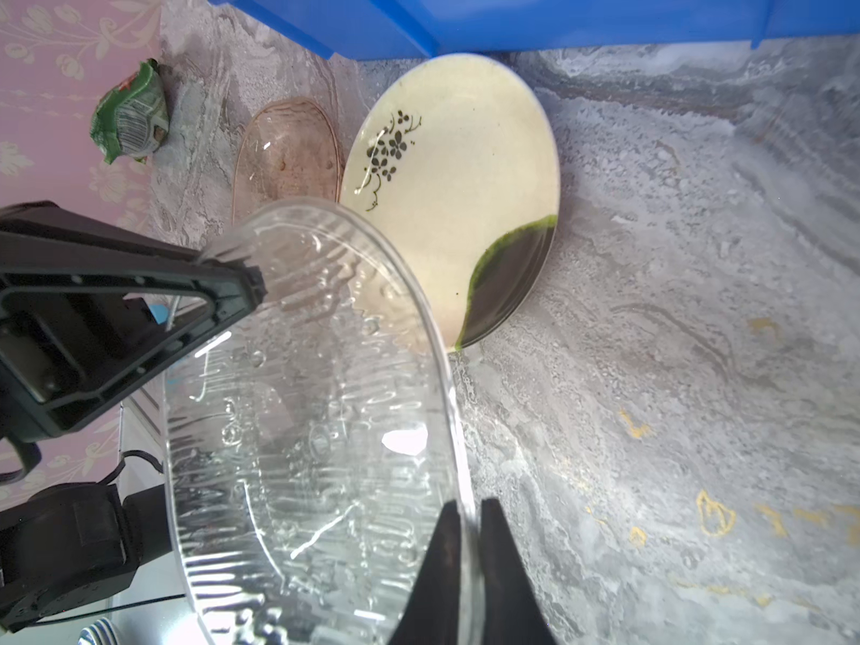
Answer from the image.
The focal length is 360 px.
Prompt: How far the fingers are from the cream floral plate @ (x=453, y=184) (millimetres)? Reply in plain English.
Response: Straight-line range from the fingertips to the cream floral plate @ (x=453, y=184): 168 mm.

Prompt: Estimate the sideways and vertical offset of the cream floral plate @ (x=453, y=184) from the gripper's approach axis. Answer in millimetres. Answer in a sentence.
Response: To line the gripper up with the cream floral plate @ (x=453, y=184) in its own frame, it should move 6 mm to the left and 56 mm up.

